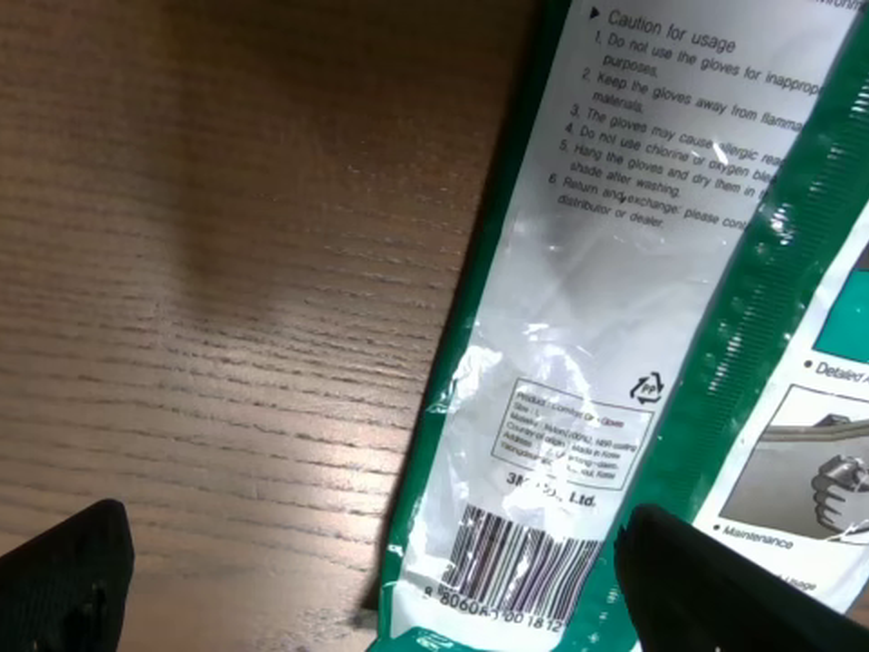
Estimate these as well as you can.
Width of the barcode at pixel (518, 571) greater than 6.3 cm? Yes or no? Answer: No
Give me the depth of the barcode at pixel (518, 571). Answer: Around 15.8 cm
